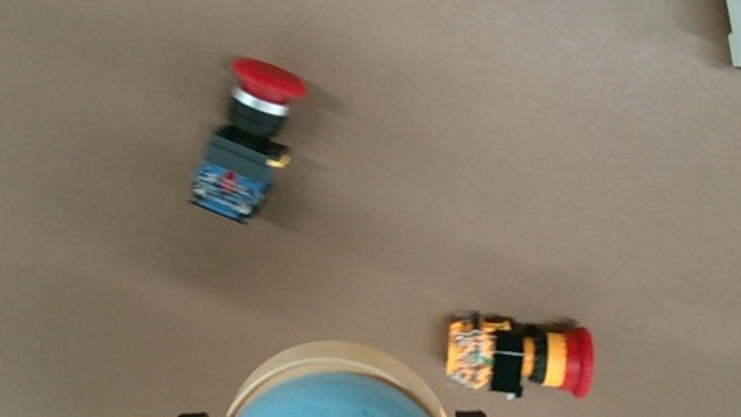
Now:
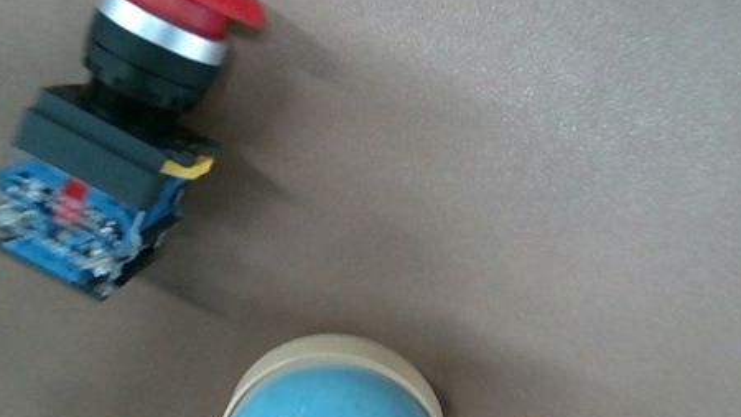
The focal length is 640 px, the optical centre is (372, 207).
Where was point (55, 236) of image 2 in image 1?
[221, 196]
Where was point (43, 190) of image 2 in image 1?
[215, 177]
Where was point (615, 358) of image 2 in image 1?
[496, 238]
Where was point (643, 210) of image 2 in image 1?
[501, 162]
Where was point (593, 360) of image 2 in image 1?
[485, 240]
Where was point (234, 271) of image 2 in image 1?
[301, 209]
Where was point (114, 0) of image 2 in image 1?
[240, 93]
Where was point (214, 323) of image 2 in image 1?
[294, 236]
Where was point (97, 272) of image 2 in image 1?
[240, 211]
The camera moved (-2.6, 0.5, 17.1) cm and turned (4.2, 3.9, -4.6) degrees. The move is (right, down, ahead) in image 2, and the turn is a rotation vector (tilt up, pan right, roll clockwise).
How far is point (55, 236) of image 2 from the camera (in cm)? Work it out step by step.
In image 1: (221, 196)
Lens distortion: small
With the camera's turn undone = (221, 196) rotated by (-4.2, -3.9, 4.6) degrees = (174, 229)
Parallax in x = 174 - 55 = 119 px
Pixels from centre = 174 - 372 = -198 px
Depth = (focal length * move right - pixels from centre * move ahead) / parallax = (640 * (-2.6) - (-198) * 17.1) / 119 = (-1664 - (-3385.8)) / 119 = 1721.8 / 119 = 14.5 cm
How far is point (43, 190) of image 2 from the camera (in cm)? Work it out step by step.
In image 1: (215, 177)
Lens distortion: small
With the camera's turn undone = (215, 177) rotated by (-4.2, -3.9, 4.6) degrees = (169, 209)
Parallax in x = 169 - 43 = 126 px
Pixels from centre = 169 - 372 = -203 px
Depth = (focal length * move right - pixels from centre * move ahead) / parallax = (640 * (-2.6) - (-203) * 17.1) / 126 = (-1664 - (-3471.3)) / 126 = 1807.3 / 126 = 14.3 cm
